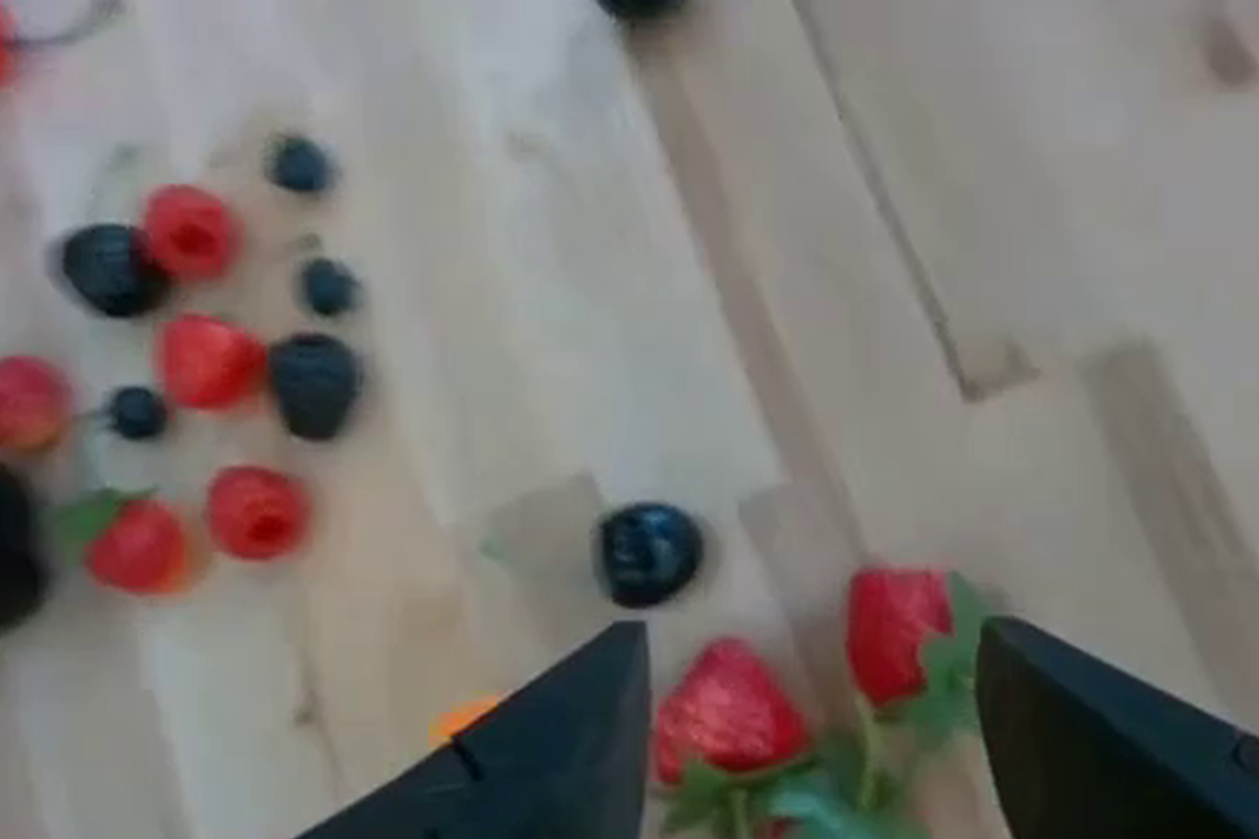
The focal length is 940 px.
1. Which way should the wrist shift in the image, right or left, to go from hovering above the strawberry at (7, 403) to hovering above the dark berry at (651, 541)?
right
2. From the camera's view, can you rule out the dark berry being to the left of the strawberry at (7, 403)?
yes
